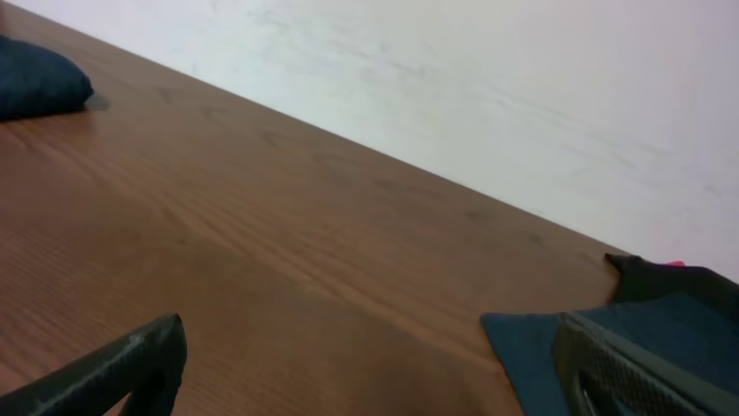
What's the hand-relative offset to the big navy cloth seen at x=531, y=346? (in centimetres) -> 14.9 centimetres to the right; 18.4 centimetres down; 18.4 centimetres forward.
